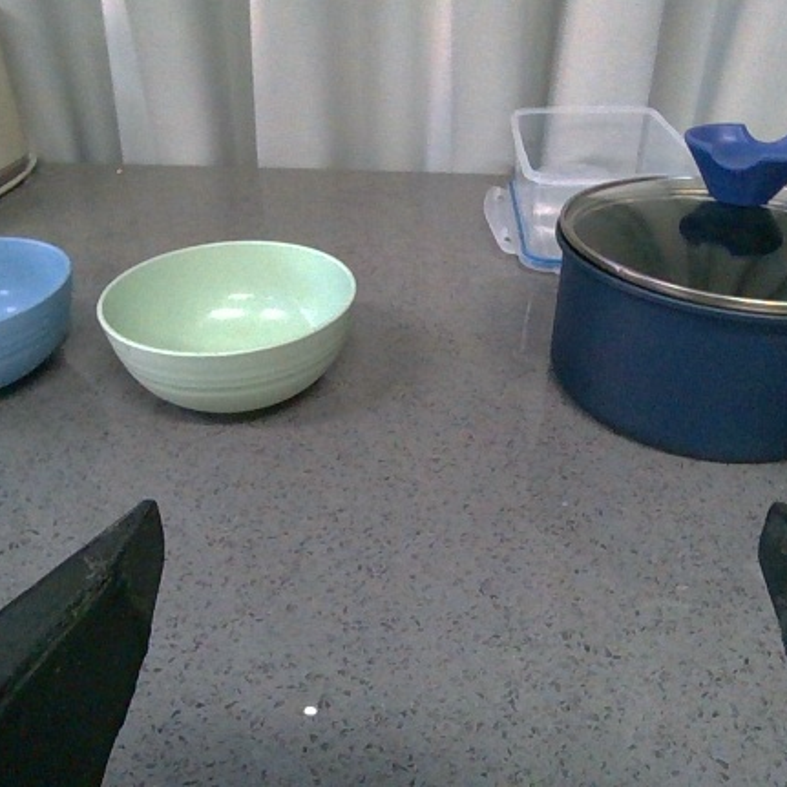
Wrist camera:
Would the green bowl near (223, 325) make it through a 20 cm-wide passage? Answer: yes
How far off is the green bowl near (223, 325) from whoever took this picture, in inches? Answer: 17.5 in
